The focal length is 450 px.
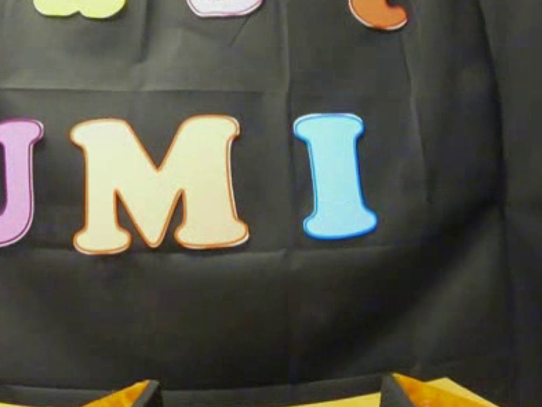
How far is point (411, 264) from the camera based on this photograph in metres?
0.93

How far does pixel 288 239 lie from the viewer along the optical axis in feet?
2.88

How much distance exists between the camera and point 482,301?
94.9cm

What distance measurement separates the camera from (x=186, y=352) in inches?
32.26

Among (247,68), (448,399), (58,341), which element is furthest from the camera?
(247,68)

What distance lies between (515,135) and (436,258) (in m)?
0.41

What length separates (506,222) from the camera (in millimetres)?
990

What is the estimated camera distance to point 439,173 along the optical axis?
3.075 feet

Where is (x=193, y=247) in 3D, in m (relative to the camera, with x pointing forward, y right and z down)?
(0.839, -0.150, 0.099)

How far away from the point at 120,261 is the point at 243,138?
371 millimetres

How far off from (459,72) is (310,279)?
0.67m

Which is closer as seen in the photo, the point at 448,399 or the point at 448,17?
the point at 448,399

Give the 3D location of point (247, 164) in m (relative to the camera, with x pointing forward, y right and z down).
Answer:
(0.874, -0.047, -0.088)

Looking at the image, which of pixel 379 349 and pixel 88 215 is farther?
pixel 379 349

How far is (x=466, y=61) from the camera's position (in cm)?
97.7

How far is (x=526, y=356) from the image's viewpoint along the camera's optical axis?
0.95m

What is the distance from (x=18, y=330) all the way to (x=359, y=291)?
715mm

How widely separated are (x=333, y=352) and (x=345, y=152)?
19.45 inches

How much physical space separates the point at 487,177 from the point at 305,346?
61.5 centimetres

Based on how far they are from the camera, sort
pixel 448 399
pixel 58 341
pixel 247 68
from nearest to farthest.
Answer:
1. pixel 448 399
2. pixel 58 341
3. pixel 247 68

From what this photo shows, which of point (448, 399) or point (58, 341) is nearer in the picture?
point (448, 399)

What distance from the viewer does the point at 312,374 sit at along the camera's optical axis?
89.1cm

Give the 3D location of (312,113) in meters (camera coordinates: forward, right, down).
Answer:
(0.913, 0.089, -0.217)
